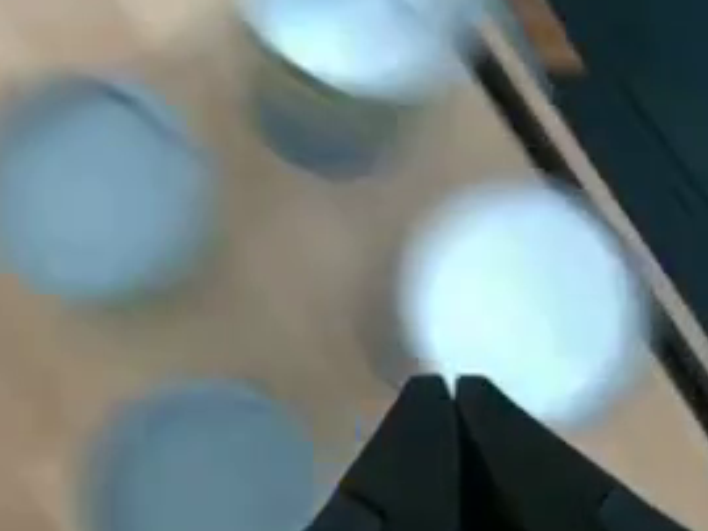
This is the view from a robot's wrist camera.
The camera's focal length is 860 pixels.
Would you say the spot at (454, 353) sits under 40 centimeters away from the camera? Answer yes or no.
Yes
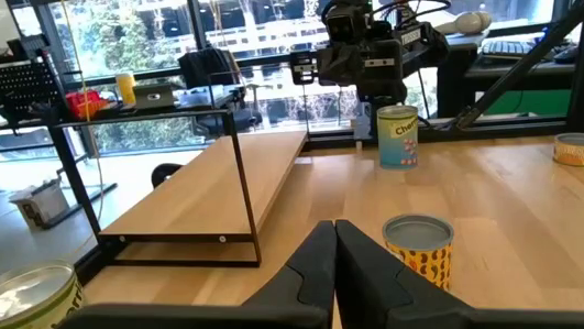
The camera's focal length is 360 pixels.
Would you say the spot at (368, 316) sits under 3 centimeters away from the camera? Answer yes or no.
No
